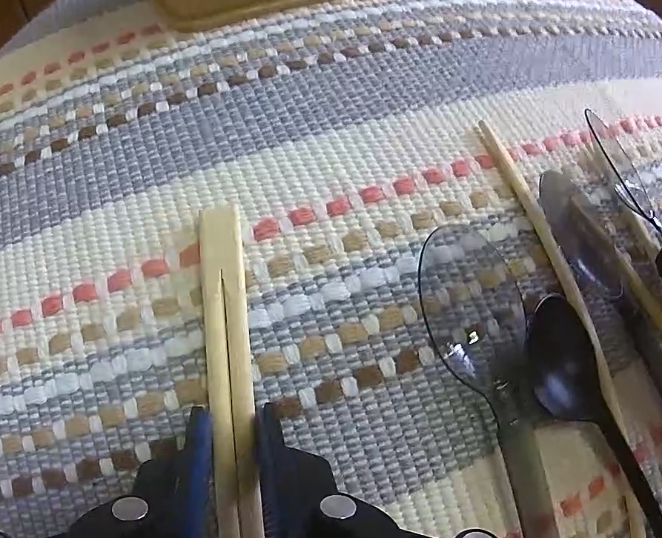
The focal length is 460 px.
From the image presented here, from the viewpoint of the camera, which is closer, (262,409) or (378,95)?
(262,409)

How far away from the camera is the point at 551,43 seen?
0.697 feet

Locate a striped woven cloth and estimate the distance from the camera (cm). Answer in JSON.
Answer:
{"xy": [104, 152], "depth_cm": 15.7}

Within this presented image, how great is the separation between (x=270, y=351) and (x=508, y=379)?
0.257 ft

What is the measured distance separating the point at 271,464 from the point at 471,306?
8.8 centimetres

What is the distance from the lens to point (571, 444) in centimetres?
13.3

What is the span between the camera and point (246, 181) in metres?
0.16

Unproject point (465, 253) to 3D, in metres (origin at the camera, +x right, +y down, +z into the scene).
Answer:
(0.047, -0.006, 0.154)

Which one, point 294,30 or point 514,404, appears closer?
point 514,404

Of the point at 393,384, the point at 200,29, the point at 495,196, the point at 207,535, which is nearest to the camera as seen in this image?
the point at 207,535

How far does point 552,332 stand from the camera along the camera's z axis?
0.428 feet

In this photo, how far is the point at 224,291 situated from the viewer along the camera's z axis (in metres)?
0.14

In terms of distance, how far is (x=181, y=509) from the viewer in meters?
0.07

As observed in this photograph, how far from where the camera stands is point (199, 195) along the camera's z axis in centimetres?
15.3

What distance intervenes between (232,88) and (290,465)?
14.5cm

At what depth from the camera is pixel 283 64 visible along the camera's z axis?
181 mm

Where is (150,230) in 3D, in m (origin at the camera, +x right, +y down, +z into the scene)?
(-0.061, -0.014, 0.146)

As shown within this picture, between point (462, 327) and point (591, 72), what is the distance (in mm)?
179
